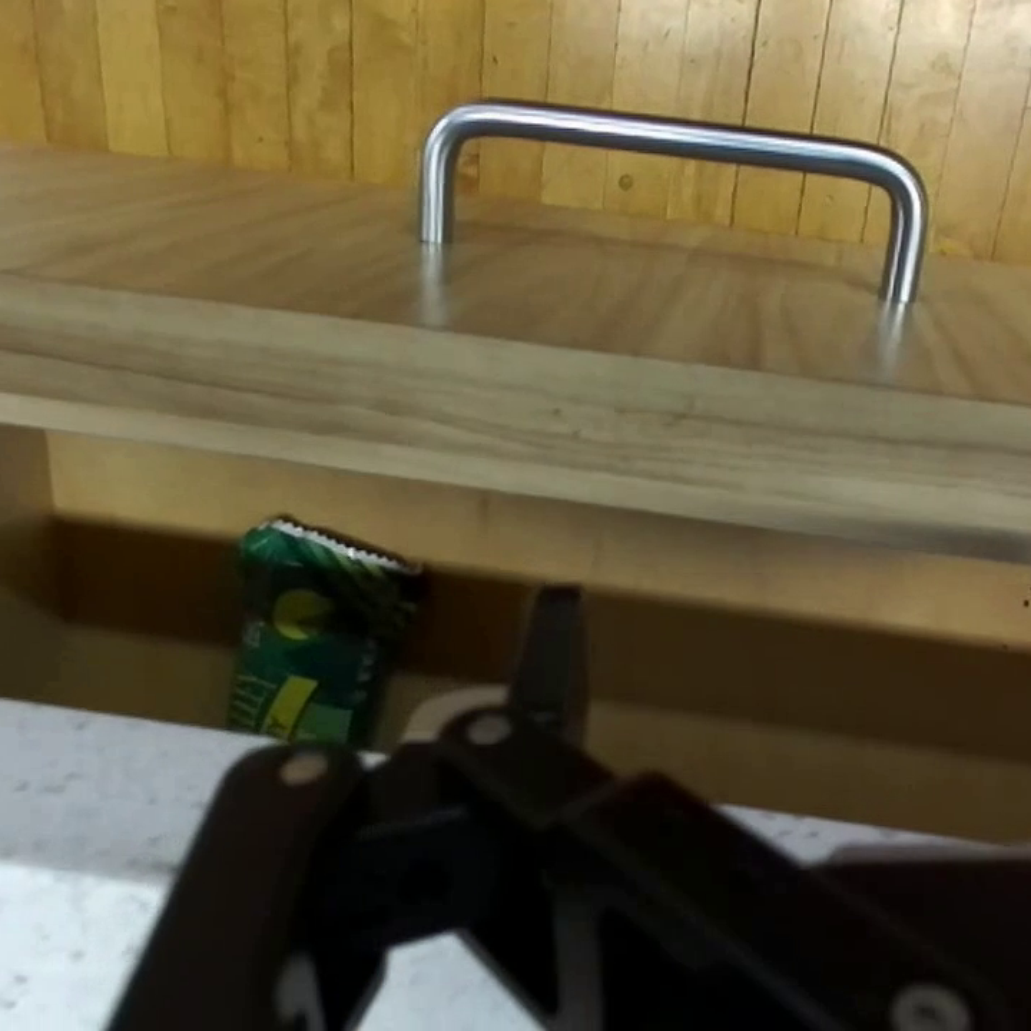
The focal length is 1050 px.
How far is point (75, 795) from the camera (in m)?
0.152
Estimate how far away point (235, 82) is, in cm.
90.0
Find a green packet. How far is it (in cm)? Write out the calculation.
Location: (311, 637)
Edges: (242, 619), (395, 651)
Size in pixels = √((395 − 242)² + (651 − 619)²) = 156 px
True size ≈ 4.1 cm
Depth = focal length × true size ÷ size in pixels = 1050 × 4.1 ÷ 156 = 27.6 cm
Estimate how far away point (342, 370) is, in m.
0.158
